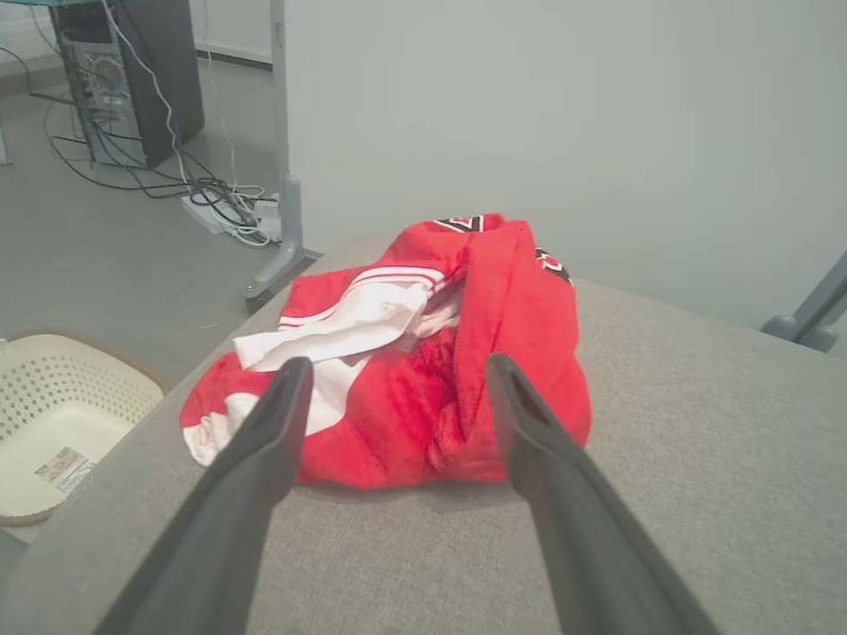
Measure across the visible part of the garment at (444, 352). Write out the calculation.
Actual size ≈ 23.3 cm
Opposite edges: (199, 381), (577, 337)
Apparent size = √((577 - 199)² + (381 - 337)²) = 381 px
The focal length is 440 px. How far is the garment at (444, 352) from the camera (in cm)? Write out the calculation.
Depth = focal length × actual size / apparent size = 440 × 23.3 / 381 = 26.9 cm
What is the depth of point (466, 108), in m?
0.70
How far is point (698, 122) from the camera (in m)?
0.60
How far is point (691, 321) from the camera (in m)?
0.42
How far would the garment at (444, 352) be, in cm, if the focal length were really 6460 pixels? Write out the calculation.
Depth = focal length × actual size / apparent size = 6460 × 23.3 / 381 = 395.1 cm
